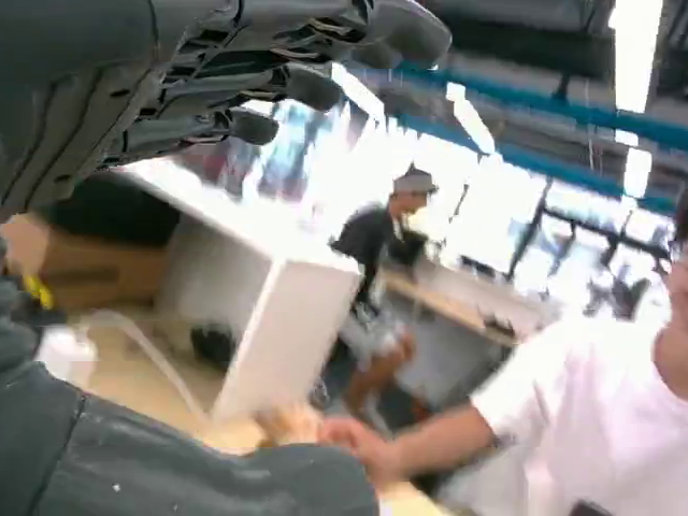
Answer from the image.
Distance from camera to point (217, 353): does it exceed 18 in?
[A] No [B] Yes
[B]
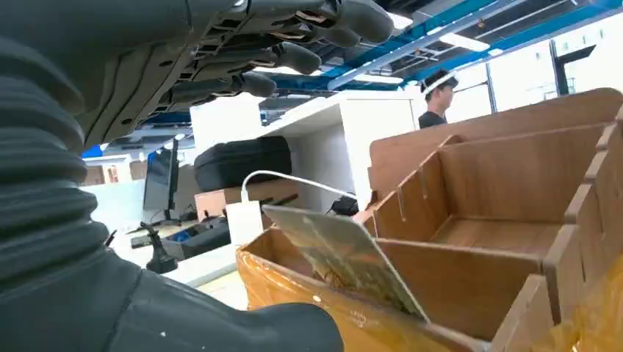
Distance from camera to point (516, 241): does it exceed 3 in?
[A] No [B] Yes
[B]
